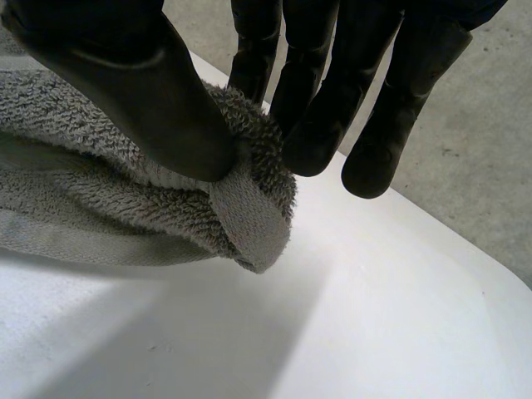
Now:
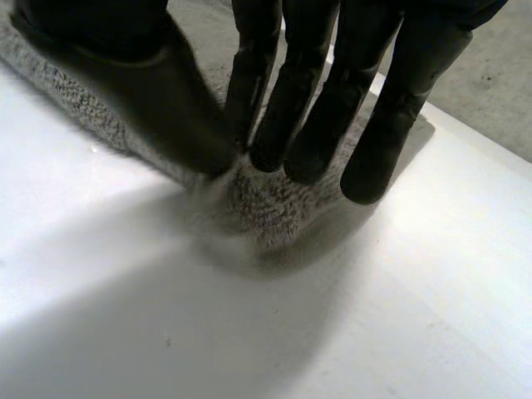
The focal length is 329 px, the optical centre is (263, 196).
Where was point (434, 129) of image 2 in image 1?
hidden
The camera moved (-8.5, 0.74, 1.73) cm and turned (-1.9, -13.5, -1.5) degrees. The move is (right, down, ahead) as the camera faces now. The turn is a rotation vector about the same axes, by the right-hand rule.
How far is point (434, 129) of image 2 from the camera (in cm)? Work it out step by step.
Match in image 1: hidden, so can't triangulate
Depth by eye ≈ 49.6 cm
